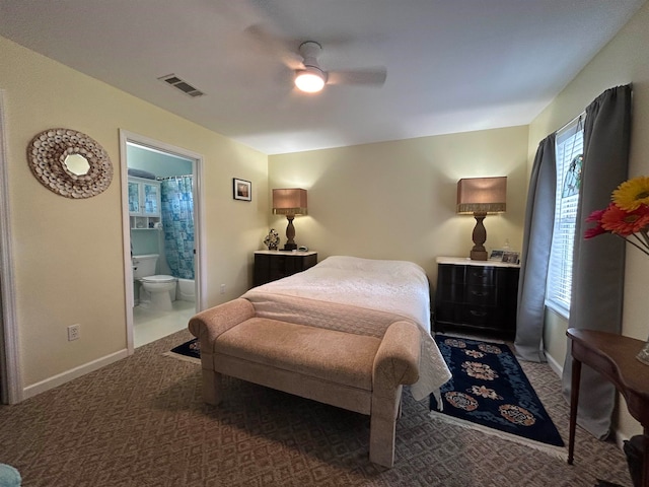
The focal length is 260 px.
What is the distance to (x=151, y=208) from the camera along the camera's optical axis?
4.38m

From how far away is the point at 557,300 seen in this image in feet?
7.70

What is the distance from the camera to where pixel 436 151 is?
340 cm

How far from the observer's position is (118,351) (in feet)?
7.86

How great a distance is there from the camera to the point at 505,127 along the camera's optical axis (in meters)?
3.12

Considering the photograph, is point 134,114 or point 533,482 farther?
point 134,114

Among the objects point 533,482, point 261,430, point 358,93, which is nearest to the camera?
point 533,482

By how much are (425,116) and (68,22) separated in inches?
116

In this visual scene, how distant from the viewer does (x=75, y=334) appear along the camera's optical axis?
6.93ft

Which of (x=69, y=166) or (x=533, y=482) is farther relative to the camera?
(x=69, y=166)

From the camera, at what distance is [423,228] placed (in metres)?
3.50

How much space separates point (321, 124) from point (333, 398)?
109 inches

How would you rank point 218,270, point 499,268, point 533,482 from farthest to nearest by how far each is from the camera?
point 218,270
point 499,268
point 533,482

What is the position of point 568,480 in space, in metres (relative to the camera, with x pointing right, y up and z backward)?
(1.19, -1.15, -1.26)

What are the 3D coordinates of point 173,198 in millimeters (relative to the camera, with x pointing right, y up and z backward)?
(-2608, 782, -4484)

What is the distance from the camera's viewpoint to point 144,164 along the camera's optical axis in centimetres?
447

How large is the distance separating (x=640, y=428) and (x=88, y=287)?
3792mm

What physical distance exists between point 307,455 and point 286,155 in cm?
386

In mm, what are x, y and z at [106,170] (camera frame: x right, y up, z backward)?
(-1897, 632, -2258)

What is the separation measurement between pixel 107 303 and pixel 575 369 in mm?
3391

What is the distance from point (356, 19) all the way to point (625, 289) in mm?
2216

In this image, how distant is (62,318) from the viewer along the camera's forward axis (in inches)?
80.3

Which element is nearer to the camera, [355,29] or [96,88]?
[355,29]
